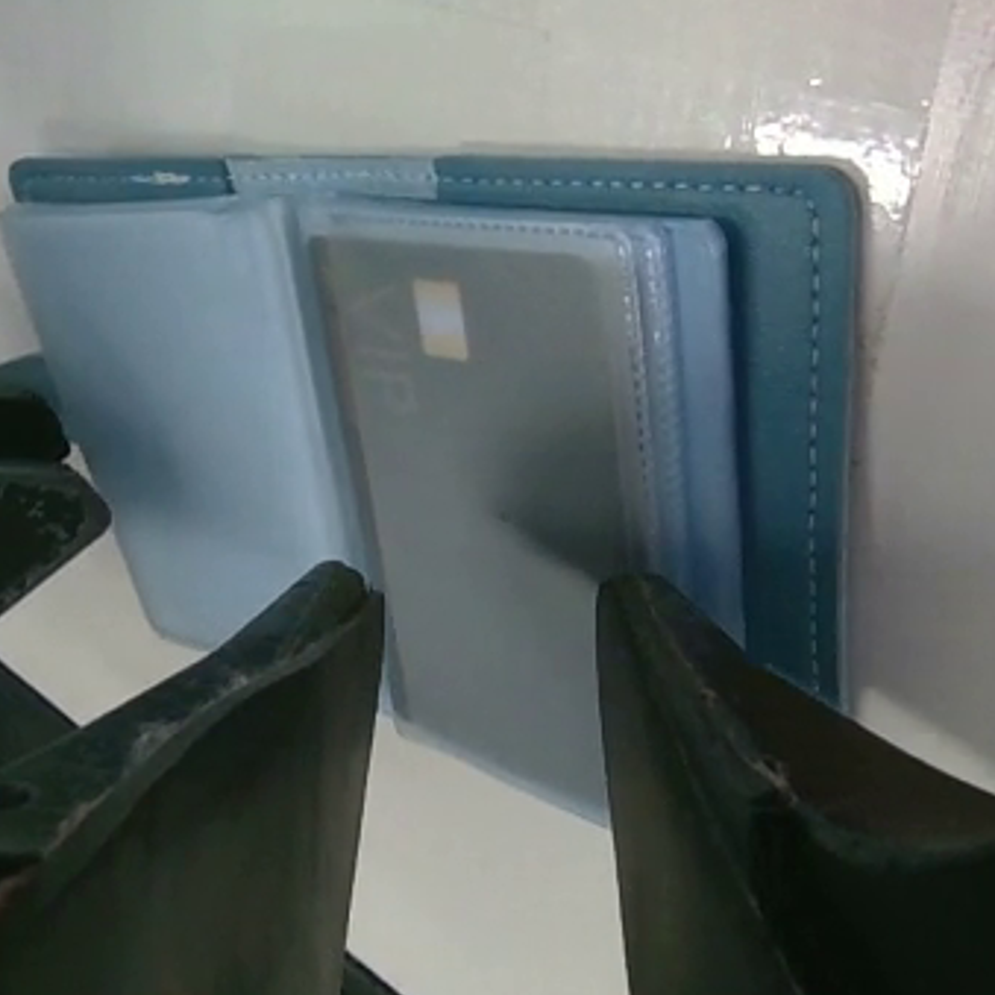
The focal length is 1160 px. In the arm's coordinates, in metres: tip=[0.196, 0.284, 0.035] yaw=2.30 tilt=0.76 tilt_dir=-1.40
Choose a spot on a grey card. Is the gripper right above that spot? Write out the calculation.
Grey card: pixel (485, 424)
Going straight down, the gripper lands at: (545, 546)
Error right in the picture ≈ -0.010 m
Error up in the picture ≈ 0.016 m
Picture right, in the arm's axes = (cos(yaw), sin(yaw)) = (cos(2.30), sin(2.30)) = (-0.666, 0.746)
Picture up, in the arm's axes = (-sin(yaw), cos(yaw)) = (-0.746, -0.666)
Move = error right × picture right + error up × picture up = -0.010 × (-0.666, 0.746) + 0.016 × (-0.746, -0.666) = (-0.005, -0.018) m
Target = tip + move = (0.196, 0.284) + (-0.005, -0.018) = (0.191, 0.266) m
Length of the move = √((-0.005)² + (-0.018)²) = 0.019 m
Lined up (within 0.02 m)? 0.019 < 0.02, so yes
